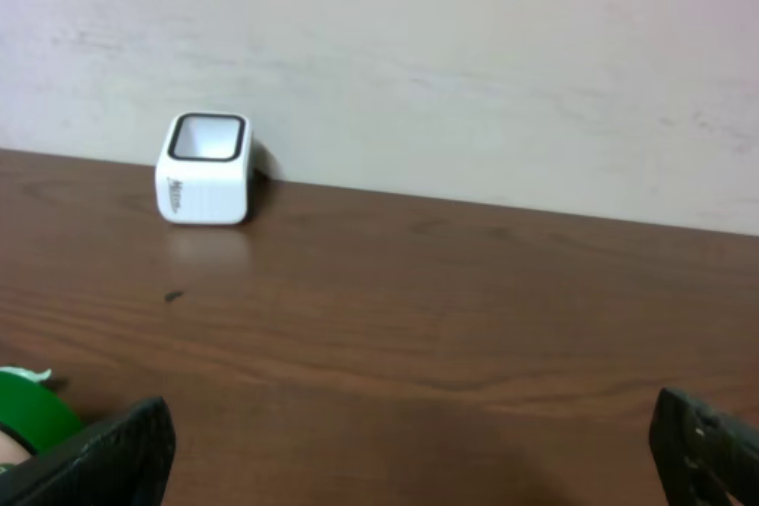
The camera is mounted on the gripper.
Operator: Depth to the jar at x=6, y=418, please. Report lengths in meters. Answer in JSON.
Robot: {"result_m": 0.208}
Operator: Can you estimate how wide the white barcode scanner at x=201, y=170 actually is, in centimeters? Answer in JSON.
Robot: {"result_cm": 8.7}
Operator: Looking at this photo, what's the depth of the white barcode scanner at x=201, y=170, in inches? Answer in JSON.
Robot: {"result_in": 18.4}
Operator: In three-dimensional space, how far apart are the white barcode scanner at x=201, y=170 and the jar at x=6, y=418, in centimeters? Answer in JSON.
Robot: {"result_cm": 30.6}
